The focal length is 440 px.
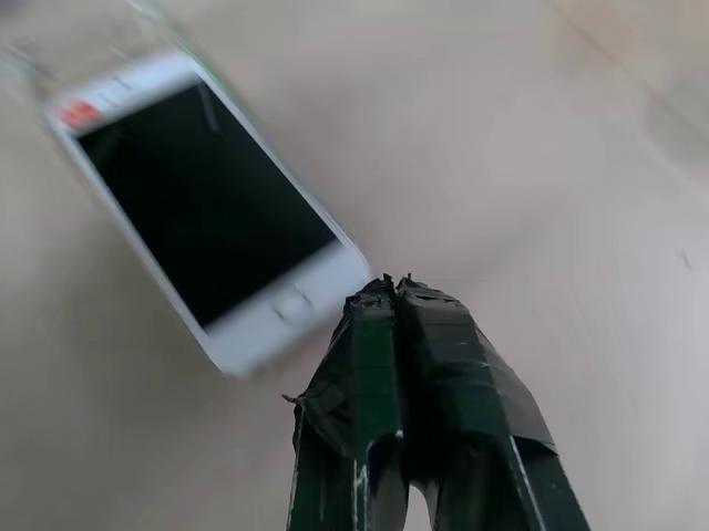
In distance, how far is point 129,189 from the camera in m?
0.141

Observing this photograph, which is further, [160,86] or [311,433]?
[160,86]

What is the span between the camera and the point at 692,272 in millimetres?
158

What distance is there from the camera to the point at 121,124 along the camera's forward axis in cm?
15.0

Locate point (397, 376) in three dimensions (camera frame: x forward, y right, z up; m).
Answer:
(0.064, 0.007, -0.016)

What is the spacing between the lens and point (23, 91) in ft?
0.508

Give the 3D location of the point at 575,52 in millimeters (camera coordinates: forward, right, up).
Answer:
(189, 99, 93)

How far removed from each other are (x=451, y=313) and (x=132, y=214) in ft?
0.355

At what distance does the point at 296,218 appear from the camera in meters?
0.143

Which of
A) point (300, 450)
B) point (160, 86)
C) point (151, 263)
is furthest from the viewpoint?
point (160, 86)

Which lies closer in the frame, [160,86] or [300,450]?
[300,450]

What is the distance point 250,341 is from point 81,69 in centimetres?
12.4

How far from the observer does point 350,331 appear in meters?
0.071

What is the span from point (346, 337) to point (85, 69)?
15.9cm

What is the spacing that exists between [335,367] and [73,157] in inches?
5.26

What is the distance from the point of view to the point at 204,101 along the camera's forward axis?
6.23 inches

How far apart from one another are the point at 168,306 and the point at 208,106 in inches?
2.93

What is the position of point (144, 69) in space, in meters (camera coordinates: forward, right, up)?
(0.160, -0.075, 0.072)

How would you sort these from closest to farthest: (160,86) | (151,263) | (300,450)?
(300,450) < (151,263) < (160,86)

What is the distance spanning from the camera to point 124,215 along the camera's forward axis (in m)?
0.137

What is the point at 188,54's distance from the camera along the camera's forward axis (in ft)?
0.544

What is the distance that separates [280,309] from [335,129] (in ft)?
0.234

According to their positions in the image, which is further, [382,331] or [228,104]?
[228,104]
